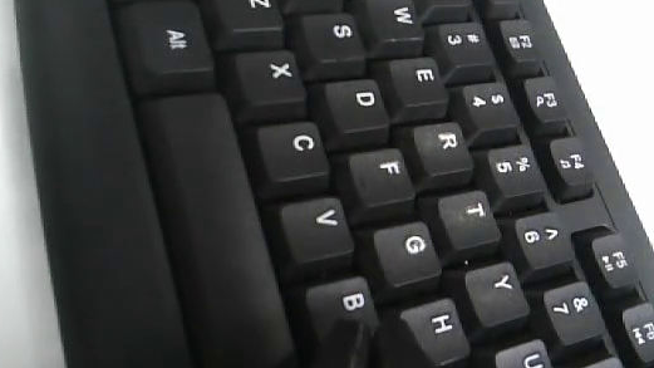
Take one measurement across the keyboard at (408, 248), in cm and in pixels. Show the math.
True size ≈ 14.9 cm
Endpoints: (48, 248), (650, 248)
Size in the image = 650 - 48 = 602 px
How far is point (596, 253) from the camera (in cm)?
15.9
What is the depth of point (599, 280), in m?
0.16
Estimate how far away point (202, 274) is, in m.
0.12
